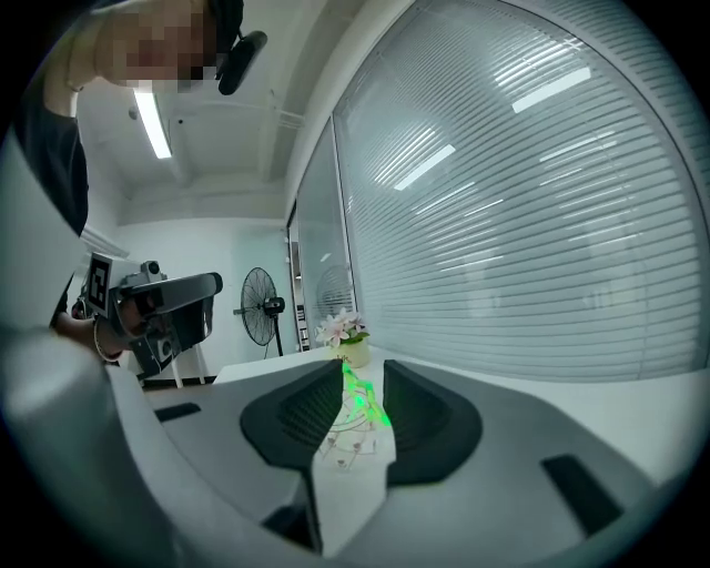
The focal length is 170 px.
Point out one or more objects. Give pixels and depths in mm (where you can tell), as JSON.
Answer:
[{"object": "fan", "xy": [259, 306], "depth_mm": 1441}, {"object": "stick", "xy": [364, 399]}]

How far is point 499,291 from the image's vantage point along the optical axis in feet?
1.057

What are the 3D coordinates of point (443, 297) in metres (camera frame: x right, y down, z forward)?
(0.257, 0.048, 0.462)

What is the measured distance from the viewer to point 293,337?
7.913 ft

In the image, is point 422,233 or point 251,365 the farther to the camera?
point 251,365

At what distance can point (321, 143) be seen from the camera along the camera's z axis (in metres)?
1.136

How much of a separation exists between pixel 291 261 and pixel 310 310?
1.249 metres

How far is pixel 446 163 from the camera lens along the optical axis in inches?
15.50

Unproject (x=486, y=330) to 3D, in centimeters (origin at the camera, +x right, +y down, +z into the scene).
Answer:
(33.0, 12.3, 35.3)

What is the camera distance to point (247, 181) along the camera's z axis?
94.64 inches

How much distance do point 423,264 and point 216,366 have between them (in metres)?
2.899

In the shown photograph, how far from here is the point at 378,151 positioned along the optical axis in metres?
0.627

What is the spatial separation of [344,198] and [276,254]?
77.78 inches

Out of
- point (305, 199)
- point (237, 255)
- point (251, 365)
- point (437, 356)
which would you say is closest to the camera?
point (437, 356)

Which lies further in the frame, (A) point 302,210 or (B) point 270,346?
(B) point 270,346

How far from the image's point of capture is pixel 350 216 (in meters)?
0.866

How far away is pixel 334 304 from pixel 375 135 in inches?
38.61

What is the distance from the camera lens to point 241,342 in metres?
2.046
